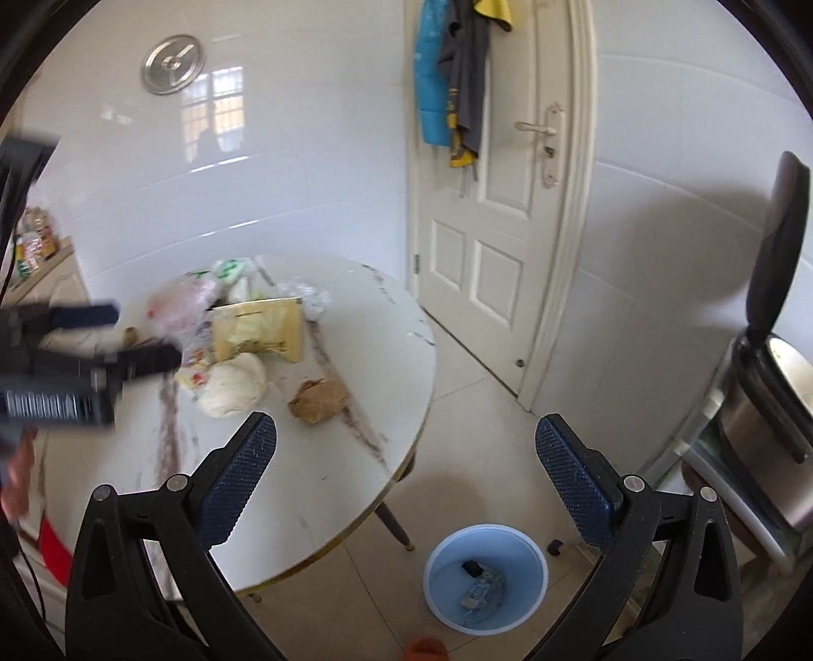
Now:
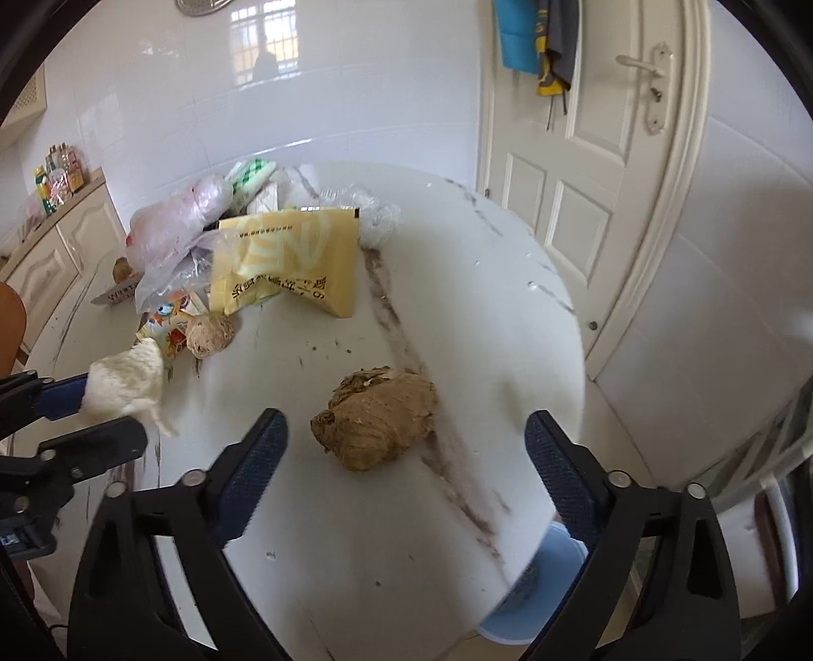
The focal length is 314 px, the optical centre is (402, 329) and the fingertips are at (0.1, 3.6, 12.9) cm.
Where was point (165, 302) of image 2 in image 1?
[190, 355]
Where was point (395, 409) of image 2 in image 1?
[328, 395]
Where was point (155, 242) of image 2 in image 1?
[173, 318]
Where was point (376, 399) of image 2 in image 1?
[319, 390]
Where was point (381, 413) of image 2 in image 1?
[319, 397]
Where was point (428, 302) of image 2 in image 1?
[345, 350]
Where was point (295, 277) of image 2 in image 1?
[267, 341]
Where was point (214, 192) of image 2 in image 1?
[212, 286]
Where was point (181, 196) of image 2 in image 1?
[188, 286]
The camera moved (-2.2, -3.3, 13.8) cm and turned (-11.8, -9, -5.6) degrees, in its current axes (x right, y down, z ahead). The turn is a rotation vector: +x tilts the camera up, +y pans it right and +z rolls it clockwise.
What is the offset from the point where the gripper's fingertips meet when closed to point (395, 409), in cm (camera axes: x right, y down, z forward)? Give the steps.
In image 1: (328, 395)
Lens distortion: small
With the camera's turn undone = (328, 395) rotated by (11.8, 9, 5.6) degrees = (377, 324)
Parallax in y = 324 - 409 = -85 px
Pixels from centre = 324 - 329 = -5 px
Depth = (focal length * move down - pixels from centre * move ahead) / parallax = (314 * (-3.3) - (-5) * 13.8) / (-85) = (-1036.2 - (-69)) / (-85) = -967.2 / (-85) = 11.4 cm
Right of the camera = (x - centre x) * depth / focal length = (395 - 402) * 11.4 / 314 = -0.3 cm
Down from the camera = (y - centre y) * depth / focal length = (409 - 329) * 11.4 / 314 = 2.9 cm
Offset = (right, down, depth) - fingertips = (-0.3, 2.9, 11.4) - (0.1, 3.6, 12.9) = (-0.4, -0.7, -1.5) cm
Would closing now pinch that exact spot? maybe
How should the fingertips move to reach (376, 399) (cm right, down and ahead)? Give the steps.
In image 1: (319, 390)
Lens distortion: small
With the camera's turn undone = (319, 390) rotated by (11.8, 9, 5.6) degrees = (369, 318)
Parallax in y = 318 - 399 = -81 px
Pixels from centre = 318 - 329 = -11 px
Depth = (focal length * move down - pixels from centre * move ahead) / parallax = (314 * (-3.3) - (-11) * 13.8) / (-81) = (-1036.2 - (-151.8)) / (-81) = -884.4 / (-81) = 10.9 cm
Right of the camera = (x - centre x) * depth / focal length = (376 - 402) * 10.9 / 314 = -0.9 cm
Down from the camera = (y - centre y) * depth / focal length = (399 - 329) * 10.9 / 314 = 2.4 cm
Offset = (right, down, depth) - fingertips = (-0.9, 2.4, 10.9) - (0.1, 3.6, 12.9) = (-1.0, -1.2, -2.0) cm
Would closing now pinch that exact spot? maybe
